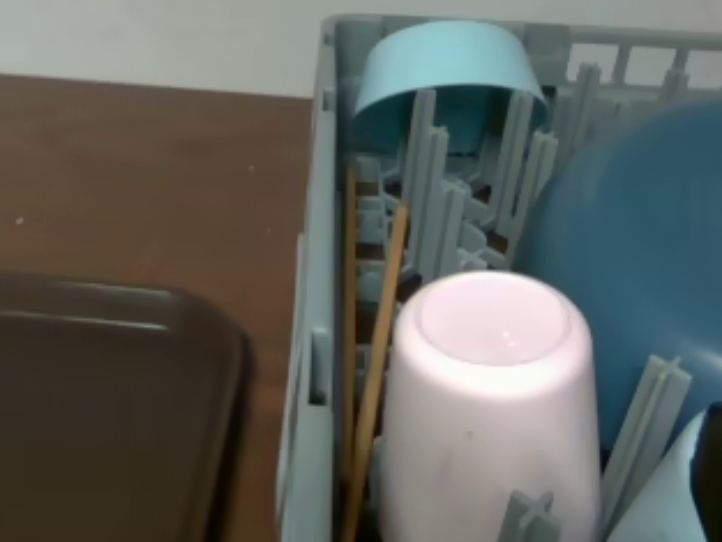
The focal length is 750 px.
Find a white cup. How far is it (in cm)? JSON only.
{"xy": [490, 393], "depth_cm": 19.7}
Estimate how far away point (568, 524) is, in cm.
21.1
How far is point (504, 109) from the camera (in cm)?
43.4
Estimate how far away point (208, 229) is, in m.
0.443
